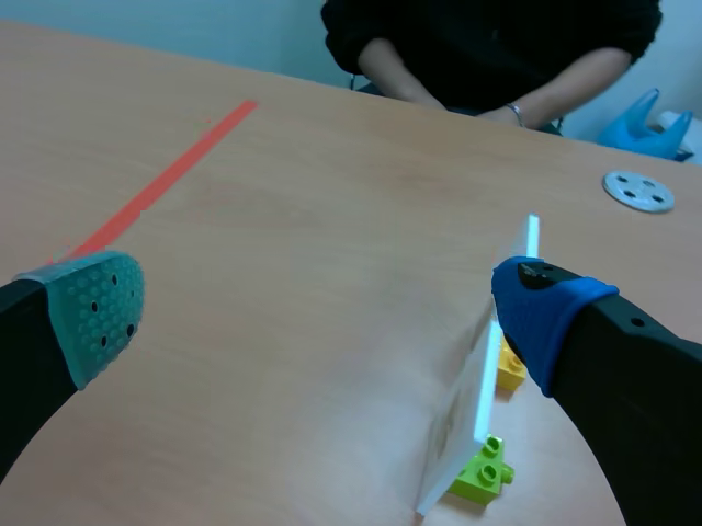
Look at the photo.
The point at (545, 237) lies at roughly 40.7 centimetres from the camera.
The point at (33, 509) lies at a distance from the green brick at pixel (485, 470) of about 24.1 centimetres.
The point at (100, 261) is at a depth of 9.3 centimetres.
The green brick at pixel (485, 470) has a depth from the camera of 24.2 centimetres.
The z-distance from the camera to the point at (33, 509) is 21.9 centimetres.
